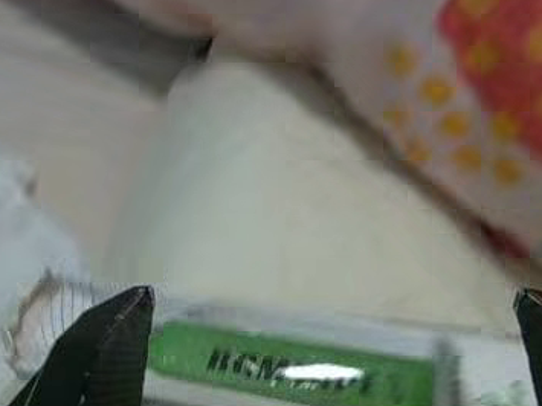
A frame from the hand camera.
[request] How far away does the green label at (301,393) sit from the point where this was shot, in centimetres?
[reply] Approx. 14.6 centimetres
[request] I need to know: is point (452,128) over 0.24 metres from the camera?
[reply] No
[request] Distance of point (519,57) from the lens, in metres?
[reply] Approx. 0.168 metres
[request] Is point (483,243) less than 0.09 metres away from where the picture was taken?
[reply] No
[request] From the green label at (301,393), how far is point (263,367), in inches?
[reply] Approx. 0.4 inches
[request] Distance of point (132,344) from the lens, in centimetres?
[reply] Approx. 10.1 centimetres
